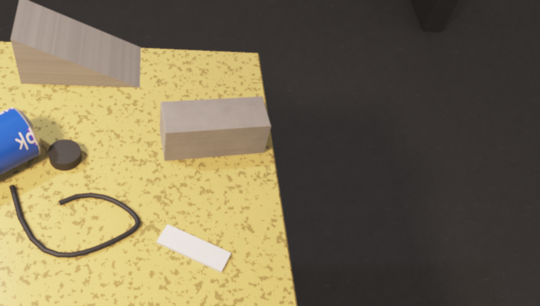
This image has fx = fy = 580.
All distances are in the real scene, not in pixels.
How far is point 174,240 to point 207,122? 125 mm
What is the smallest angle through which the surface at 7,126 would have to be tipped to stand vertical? 77°
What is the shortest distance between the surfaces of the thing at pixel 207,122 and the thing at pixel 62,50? 67 mm
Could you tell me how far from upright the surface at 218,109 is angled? 90°
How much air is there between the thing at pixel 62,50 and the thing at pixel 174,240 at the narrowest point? 186 mm
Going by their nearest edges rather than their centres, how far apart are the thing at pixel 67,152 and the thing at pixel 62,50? 87 mm
